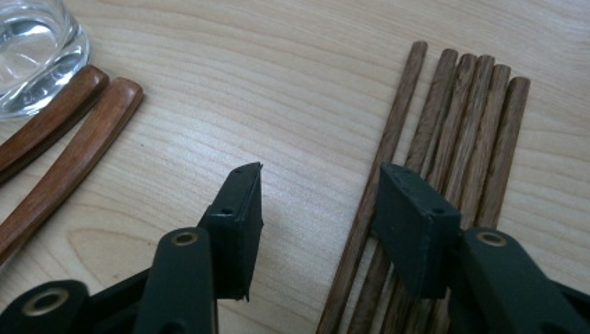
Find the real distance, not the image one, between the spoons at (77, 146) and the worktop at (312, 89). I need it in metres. 0.104
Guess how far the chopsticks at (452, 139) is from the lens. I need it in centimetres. 11.9
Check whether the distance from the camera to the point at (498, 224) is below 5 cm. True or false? false
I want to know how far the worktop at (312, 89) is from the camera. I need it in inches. 5.5
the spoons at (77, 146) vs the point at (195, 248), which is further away spoons at (77, 146)
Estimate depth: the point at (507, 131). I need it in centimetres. 11.8
